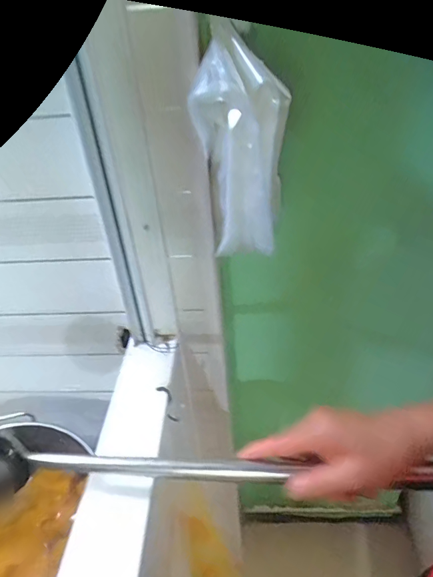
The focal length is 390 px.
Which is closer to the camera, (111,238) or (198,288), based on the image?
(111,238)

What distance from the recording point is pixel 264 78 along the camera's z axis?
16.42 inches

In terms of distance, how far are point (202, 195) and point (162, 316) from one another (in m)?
0.21

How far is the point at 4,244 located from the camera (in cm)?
60.8

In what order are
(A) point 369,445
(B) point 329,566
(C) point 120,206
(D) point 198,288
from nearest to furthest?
(A) point 369,445, (C) point 120,206, (D) point 198,288, (B) point 329,566

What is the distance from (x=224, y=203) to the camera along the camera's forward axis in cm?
51.8

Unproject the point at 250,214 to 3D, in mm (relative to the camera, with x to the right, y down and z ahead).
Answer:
(44, -95, 506)

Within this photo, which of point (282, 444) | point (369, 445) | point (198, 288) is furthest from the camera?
point (198, 288)

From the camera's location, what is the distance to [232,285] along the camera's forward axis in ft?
2.61

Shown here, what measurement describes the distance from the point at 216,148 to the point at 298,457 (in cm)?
35.1

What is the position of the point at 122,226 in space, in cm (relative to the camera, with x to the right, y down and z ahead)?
(-12.4, -8.2, 51.7)

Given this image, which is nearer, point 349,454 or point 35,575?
point 349,454

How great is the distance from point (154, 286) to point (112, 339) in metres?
0.16

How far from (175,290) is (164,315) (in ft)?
0.15

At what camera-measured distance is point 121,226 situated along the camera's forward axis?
516mm

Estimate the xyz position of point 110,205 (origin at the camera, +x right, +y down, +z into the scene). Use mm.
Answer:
(-134, -106, 497)

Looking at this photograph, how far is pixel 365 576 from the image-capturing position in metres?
1.26

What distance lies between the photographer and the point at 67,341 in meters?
0.70

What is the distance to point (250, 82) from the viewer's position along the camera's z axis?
42.3 cm

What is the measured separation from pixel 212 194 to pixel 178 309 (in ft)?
0.67

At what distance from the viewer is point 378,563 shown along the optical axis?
1255 millimetres

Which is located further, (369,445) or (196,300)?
(196,300)

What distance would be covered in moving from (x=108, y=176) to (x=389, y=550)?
4.696ft
